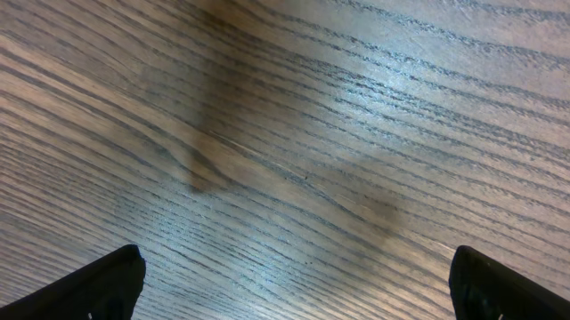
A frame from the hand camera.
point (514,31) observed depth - 4.1 inches
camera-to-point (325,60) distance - 4.2 inches
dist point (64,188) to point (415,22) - 6.1 inches
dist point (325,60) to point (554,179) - 4.3 inches
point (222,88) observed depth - 4.3 inches
